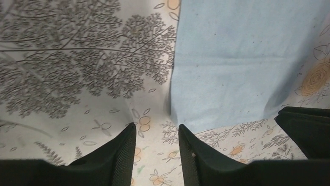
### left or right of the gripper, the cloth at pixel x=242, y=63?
Pretty sure it's right.

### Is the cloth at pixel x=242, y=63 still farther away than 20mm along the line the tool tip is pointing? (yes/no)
Yes

